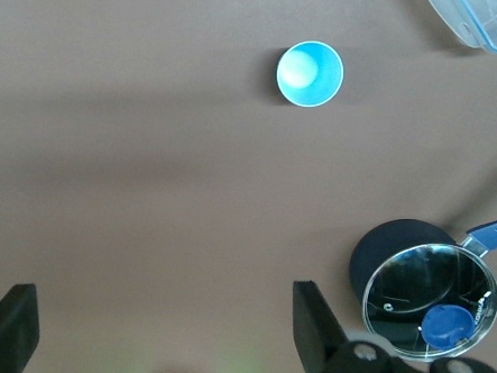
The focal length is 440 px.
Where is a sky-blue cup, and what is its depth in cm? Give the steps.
Position in the image: (311, 66)
Edge pixels: (277, 74), (342, 74)
Size in the image = 342 - 277 = 65 px
Real size ≈ 8.5 cm
Distance from the camera = focal length * real size / size in the image = 440 * 8.5 / 65 = 57.5 cm
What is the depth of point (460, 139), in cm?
58.5
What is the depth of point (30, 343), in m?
0.145
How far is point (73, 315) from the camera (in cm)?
68.5
